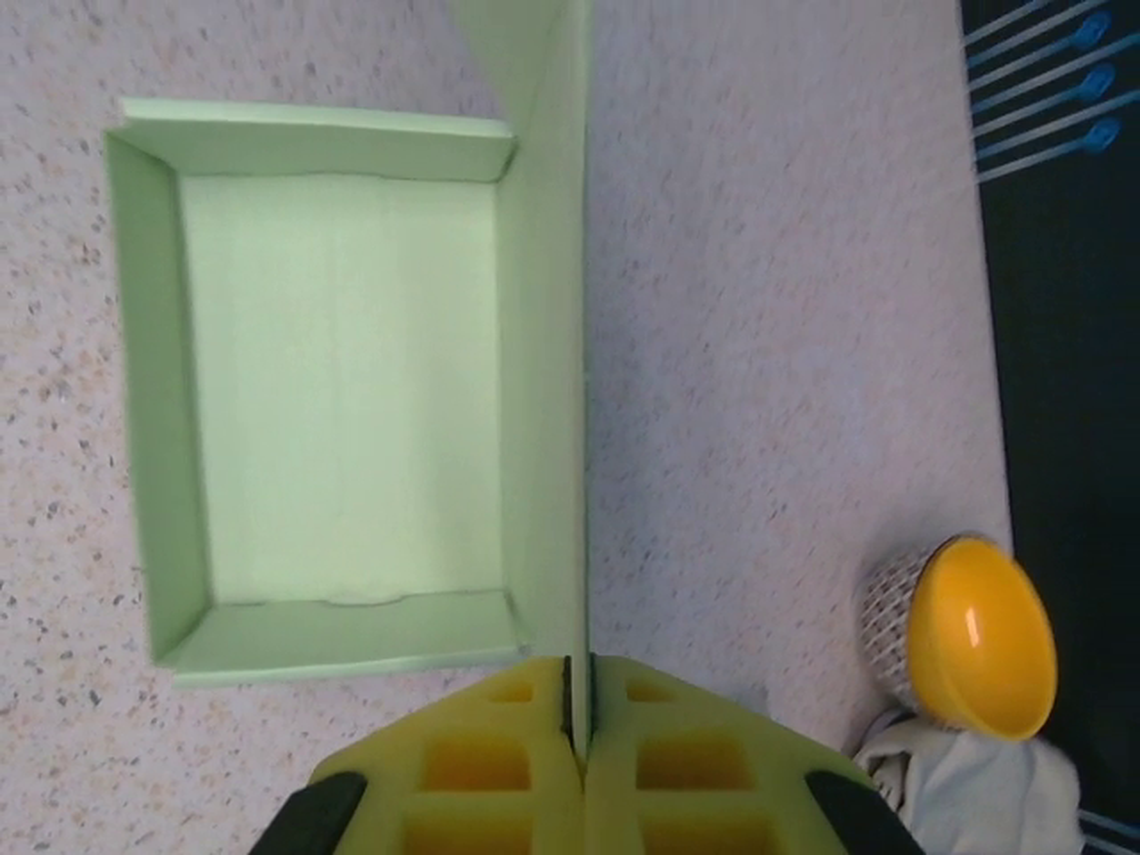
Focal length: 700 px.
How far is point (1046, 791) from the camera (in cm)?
49.3
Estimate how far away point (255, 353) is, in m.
0.21
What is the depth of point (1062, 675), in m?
0.54
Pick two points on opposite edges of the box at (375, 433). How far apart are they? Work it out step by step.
Physical size ~ 15.2 cm
Edge pixels: (349, 111), (394, 667)
Apparent size = sqrt((394 - 349)**2 + (667 - 111)**2) = 558 px
